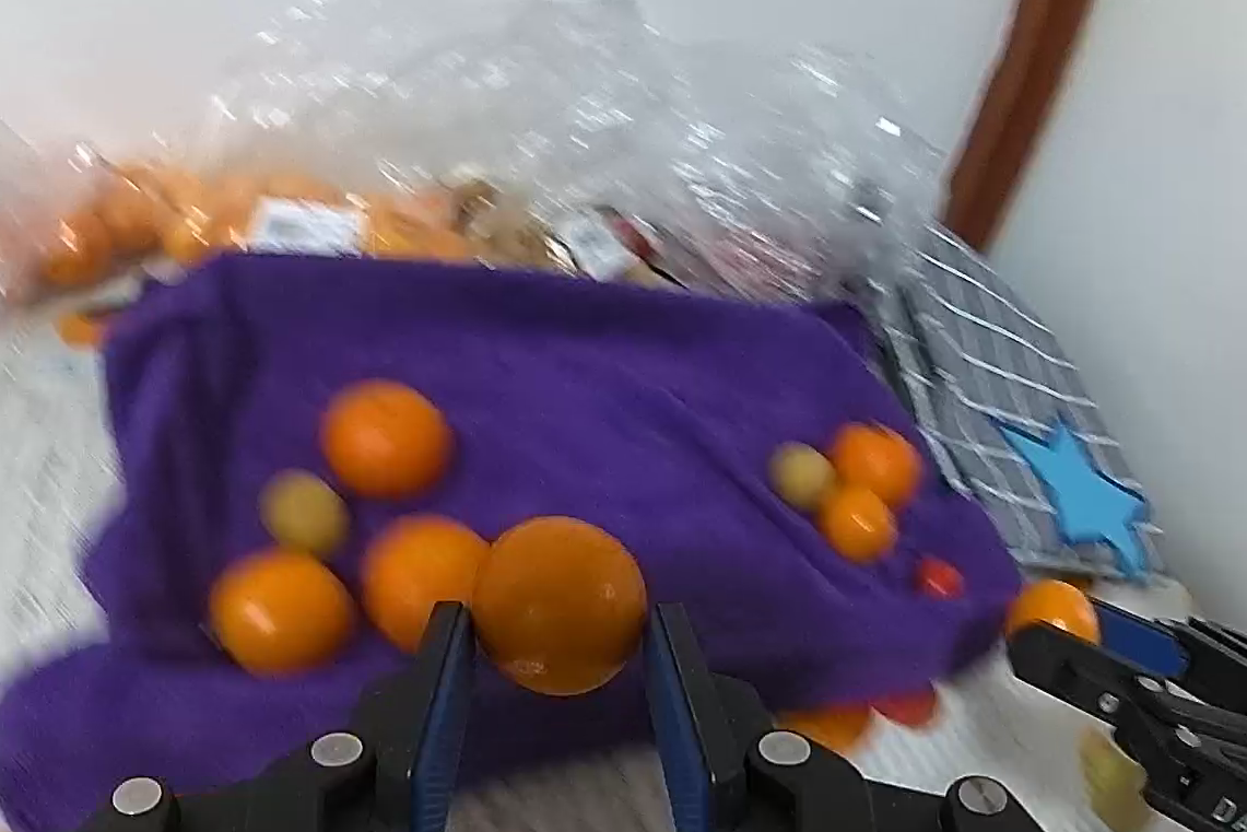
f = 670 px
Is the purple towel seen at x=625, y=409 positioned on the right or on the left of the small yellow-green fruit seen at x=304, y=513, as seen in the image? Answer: right
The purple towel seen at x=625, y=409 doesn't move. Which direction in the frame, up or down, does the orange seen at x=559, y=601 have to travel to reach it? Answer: up
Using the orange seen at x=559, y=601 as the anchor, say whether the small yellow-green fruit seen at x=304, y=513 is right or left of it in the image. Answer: left
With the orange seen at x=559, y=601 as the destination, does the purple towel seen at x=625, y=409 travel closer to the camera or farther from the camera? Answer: closer
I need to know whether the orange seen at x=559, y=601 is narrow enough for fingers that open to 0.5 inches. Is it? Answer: no
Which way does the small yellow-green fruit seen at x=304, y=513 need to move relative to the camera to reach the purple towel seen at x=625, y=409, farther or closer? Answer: farther
